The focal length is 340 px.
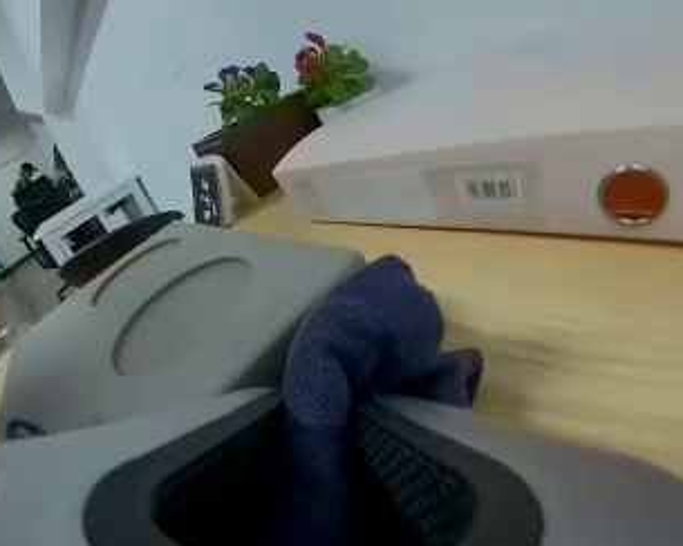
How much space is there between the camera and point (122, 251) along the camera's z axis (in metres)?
1.027

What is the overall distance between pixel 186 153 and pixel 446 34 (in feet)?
2.958

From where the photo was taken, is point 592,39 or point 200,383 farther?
point 592,39

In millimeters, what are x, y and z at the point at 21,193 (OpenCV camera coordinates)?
(-2509, -544, 1971)

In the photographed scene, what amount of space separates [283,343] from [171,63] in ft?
2.969

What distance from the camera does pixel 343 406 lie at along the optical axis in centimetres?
9.9

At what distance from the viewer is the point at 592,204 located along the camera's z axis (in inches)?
5.08

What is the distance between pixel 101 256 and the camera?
3.229 feet

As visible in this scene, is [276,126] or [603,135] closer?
[603,135]

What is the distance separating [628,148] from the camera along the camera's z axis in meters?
0.104

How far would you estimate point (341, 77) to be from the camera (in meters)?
0.354

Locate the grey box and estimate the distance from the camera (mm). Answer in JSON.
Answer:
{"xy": [173, 312], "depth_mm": 155}

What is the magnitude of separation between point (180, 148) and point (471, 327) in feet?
3.620

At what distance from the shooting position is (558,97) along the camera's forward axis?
14.1 cm

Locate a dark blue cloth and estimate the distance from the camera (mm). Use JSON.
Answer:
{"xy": [363, 330], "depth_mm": 101}

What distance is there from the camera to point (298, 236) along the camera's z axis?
285 mm

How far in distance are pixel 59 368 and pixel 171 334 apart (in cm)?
8.7

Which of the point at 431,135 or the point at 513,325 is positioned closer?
the point at 513,325

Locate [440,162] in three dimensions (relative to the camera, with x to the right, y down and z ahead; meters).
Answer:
(0.051, -0.056, 0.164)
